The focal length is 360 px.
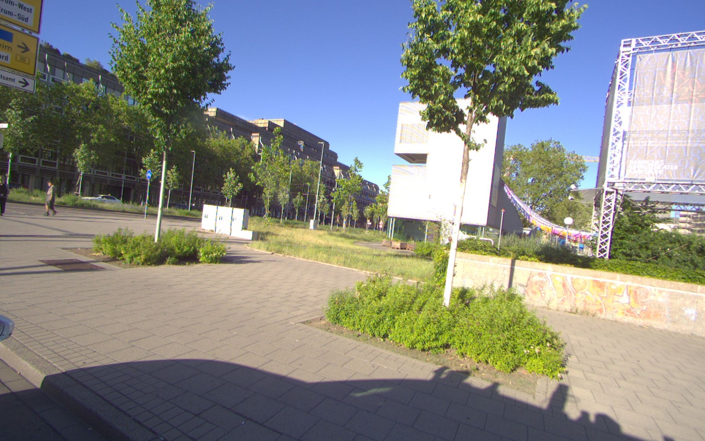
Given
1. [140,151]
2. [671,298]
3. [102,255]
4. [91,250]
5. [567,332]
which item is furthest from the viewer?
[140,151]

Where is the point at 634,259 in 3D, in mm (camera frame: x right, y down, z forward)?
(10191, 1020, 13176)

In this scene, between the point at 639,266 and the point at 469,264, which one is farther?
the point at 639,266

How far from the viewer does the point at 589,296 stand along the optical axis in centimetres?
757

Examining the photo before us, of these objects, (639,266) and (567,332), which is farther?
(639,266)

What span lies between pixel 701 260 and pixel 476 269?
351 inches

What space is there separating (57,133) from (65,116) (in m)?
5.36

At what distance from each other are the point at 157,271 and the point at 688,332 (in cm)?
1017

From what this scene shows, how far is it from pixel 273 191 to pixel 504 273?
794 inches

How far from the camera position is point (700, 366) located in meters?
4.96

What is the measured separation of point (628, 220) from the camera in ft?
44.7

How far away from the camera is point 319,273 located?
8974mm

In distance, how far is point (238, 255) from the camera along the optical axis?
10549mm

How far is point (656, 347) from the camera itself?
18.5ft

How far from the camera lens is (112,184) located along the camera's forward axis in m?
63.7

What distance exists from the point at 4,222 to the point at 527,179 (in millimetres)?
72115

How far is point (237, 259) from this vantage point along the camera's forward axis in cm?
979

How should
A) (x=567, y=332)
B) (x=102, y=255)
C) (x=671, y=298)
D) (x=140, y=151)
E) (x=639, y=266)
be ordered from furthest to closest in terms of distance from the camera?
1. (x=140, y=151)
2. (x=639, y=266)
3. (x=102, y=255)
4. (x=671, y=298)
5. (x=567, y=332)

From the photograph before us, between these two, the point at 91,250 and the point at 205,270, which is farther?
the point at 91,250

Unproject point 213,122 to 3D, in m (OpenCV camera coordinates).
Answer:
(-3.62, -2.66, 9.35)

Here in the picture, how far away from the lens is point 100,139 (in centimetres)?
5079

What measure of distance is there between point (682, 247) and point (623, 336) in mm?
10043

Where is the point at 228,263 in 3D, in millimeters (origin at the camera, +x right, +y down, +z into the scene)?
(-3104, 791, 8945)
